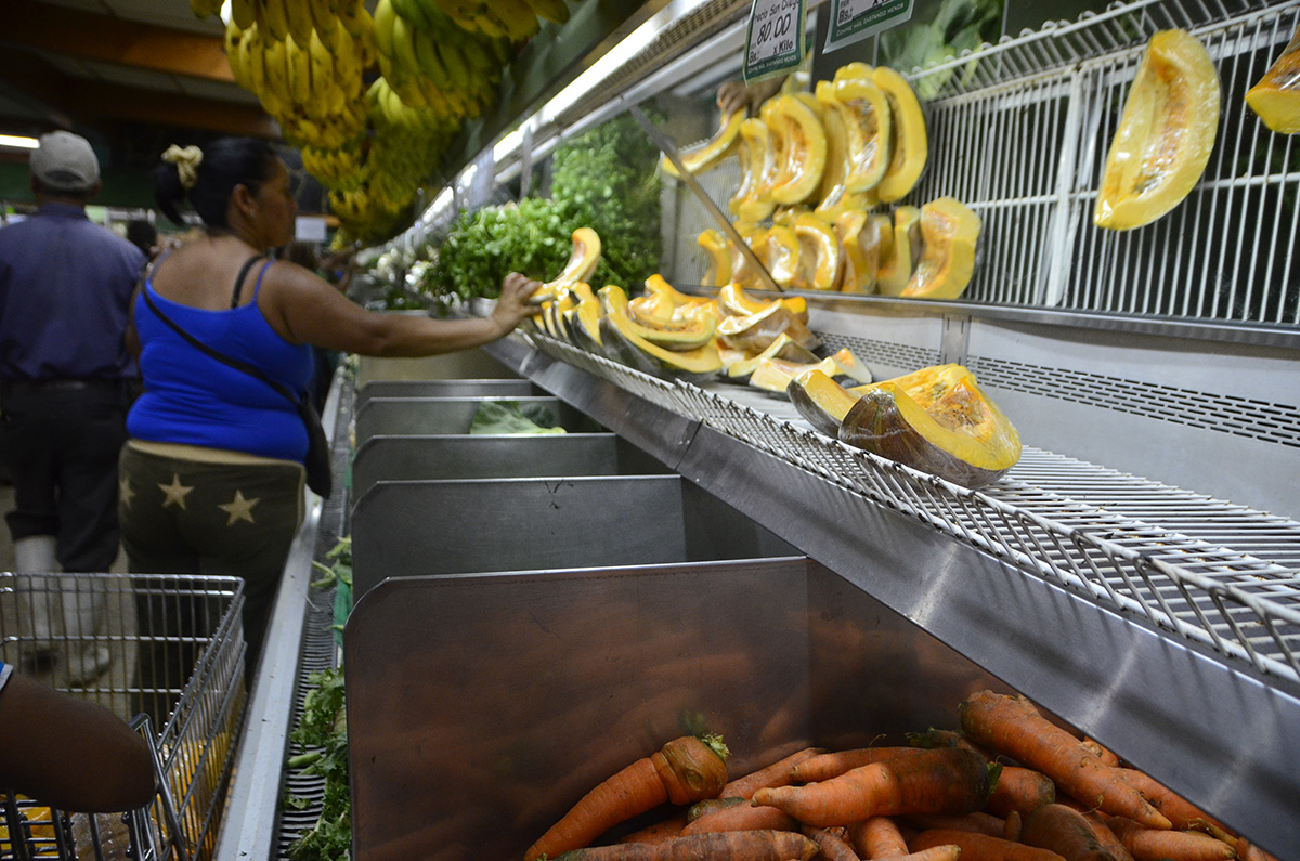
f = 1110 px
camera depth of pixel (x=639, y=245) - 3.15 meters
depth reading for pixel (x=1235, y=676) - 0.95 meters
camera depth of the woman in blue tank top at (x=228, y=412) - 2.37 meters
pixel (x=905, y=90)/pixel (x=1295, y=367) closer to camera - Pixel (x=1295, y=367)
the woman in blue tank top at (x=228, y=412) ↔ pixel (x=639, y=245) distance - 1.26 meters
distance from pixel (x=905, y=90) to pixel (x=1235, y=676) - 1.36 meters
